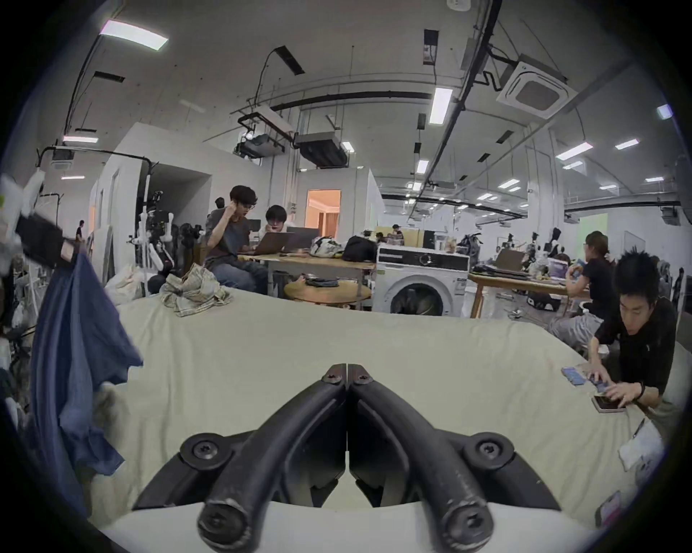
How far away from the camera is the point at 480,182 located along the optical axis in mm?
6408

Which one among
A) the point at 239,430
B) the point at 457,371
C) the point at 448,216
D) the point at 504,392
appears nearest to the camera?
the point at 239,430

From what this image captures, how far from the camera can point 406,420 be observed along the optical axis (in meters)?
0.062

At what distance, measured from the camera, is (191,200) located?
4.014 m

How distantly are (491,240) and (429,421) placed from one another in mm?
7955

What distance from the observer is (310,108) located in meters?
4.801

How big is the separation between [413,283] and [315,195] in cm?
591.3

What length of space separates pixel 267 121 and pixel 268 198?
2.541 metres

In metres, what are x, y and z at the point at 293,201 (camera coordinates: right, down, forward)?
(-1.656, -2.362, 6.041)

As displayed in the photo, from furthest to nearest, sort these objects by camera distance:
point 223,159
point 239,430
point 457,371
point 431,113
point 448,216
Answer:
1. point 448,216
2. point 223,159
3. point 431,113
4. point 457,371
5. point 239,430

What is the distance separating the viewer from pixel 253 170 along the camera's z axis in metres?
5.060

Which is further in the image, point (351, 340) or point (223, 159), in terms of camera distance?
point (223, 159)

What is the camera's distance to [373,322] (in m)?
0.800

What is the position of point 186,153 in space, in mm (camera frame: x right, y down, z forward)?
(-3450, -2665, 2993)

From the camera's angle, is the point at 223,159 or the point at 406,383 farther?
the point at 223,159

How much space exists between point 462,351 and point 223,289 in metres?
0.982

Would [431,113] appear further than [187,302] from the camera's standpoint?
Yes

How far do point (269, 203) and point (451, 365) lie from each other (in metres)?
6.305

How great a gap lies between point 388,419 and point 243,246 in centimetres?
163.2

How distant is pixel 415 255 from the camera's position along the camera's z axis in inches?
46.41

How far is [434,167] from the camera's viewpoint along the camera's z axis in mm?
5903

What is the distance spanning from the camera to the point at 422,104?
167.95 inches

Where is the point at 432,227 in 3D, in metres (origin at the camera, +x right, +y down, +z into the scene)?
(3.296, -1.881, 7.206)
